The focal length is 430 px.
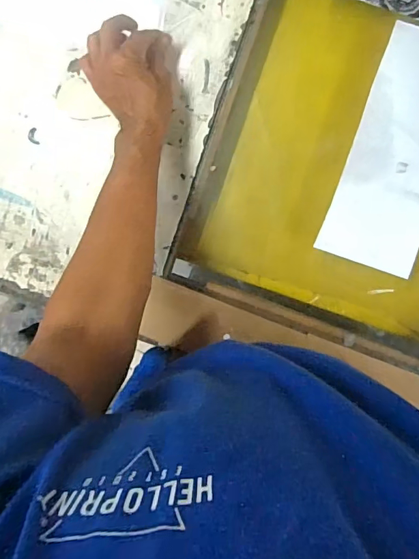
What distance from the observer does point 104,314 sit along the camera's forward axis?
0.395 meters

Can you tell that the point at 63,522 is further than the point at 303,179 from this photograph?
No

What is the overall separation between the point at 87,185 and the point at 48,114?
0.104 metres

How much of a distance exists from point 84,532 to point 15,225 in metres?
0.453

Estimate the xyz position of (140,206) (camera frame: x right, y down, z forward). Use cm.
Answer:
(-6.8, -7.8, 44.3)

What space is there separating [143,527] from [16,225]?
465mm

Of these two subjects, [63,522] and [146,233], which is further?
[146,233]

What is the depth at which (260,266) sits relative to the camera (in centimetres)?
59.0

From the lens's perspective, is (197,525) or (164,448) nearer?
(197,525)

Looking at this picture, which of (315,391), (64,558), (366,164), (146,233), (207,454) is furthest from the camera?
(366,164)

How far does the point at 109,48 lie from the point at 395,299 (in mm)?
467

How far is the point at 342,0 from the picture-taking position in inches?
19.70

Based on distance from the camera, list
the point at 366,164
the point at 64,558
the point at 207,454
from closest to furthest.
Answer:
the point at 64,558 < the point at 207,454 < the point at 366,164

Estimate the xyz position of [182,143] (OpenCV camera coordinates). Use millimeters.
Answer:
(-33, -174, 528)

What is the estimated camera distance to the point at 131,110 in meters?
0.462

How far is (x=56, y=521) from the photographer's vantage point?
21.1 cm

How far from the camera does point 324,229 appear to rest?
1.691 ft

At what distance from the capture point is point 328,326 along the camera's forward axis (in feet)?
1.792

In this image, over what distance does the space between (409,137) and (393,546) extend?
43.0 cm

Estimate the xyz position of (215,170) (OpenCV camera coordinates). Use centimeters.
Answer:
(0.9, -14.0, 53.0)

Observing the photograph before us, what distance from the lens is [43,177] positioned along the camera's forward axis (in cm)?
56.1

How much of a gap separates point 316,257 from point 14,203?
1.300 ft

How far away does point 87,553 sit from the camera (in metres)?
0.197
